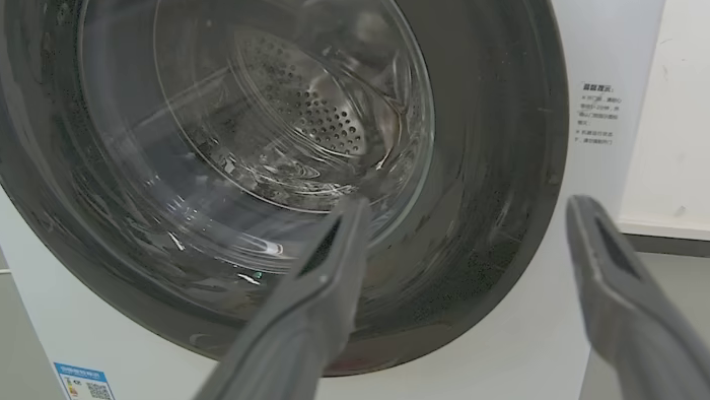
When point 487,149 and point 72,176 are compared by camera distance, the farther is point 72,176.
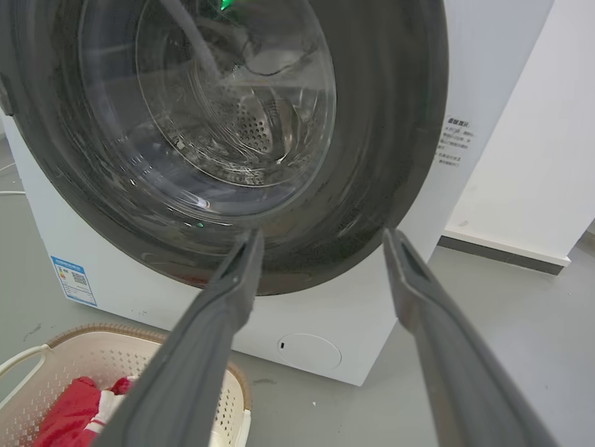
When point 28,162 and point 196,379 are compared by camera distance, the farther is point 28,162.
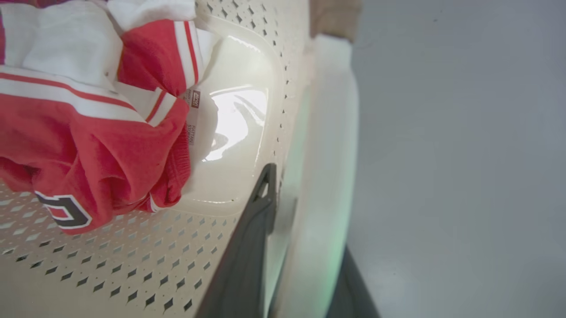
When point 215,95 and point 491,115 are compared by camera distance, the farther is point 491,115.
